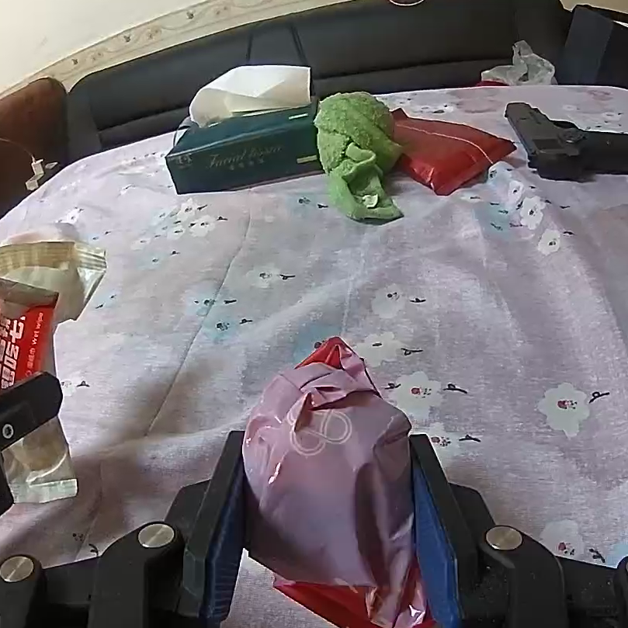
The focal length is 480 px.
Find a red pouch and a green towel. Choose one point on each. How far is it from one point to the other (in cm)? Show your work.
Red pouch: pixel (442, 155), depth ≈ 35.1 cm
Green towel: pixel (356, 148), depth ≈ 34.3 cm
Difference across the image ≈ 6.9 cm
Depth difference = 35.1 − 34.3 = 0.8 cm
Distance = √(difference across the image² + depth difference²) = √(6.9² + 0.8²) = 6.9 cm
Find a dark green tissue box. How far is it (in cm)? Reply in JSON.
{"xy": [270, 144], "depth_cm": 39.1}
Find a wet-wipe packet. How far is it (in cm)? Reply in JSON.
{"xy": [326, 449], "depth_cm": 9.8}
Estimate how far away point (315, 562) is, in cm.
9.5
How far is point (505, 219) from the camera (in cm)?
28.9
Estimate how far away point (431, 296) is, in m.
0.248
